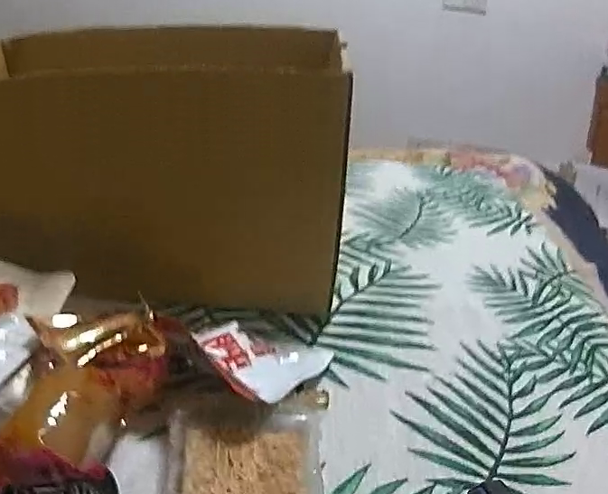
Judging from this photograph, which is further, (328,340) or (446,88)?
(446,88)

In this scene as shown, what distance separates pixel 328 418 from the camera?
0.218 m

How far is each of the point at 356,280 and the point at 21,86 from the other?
20.7 centimetres

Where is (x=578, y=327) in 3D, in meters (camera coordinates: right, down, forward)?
(0.160, 0.041, 0.292)

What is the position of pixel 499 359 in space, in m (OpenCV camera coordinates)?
(0.099, 0.053, 0.262)

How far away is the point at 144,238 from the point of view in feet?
0.860

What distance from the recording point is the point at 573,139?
212.4 centimetres

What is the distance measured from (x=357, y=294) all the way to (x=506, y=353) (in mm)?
88

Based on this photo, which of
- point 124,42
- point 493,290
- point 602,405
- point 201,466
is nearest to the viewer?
point 201,466

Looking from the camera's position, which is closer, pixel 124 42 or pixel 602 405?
pixel 602 405

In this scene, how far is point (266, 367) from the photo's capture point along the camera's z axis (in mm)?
223

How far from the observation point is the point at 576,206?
124.8 centimetres

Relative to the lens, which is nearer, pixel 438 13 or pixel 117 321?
pixel 117 321

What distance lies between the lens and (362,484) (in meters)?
0.189

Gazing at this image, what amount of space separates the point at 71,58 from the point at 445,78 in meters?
1.845

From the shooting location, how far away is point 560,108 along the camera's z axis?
6.779ft

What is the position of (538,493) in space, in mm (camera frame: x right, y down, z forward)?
(94, 91, 187)

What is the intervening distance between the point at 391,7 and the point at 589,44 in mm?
818

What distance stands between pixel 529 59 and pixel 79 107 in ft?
7.007

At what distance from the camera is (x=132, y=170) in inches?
9.63

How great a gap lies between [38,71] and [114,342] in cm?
34.0

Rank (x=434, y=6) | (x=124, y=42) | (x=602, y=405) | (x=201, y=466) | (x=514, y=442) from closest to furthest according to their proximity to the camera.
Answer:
(x=201, y=466), (x=514, y=442), (x=602, y=405), (x=124, y=42), (x=434, y=6)

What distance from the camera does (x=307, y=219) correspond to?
254mm
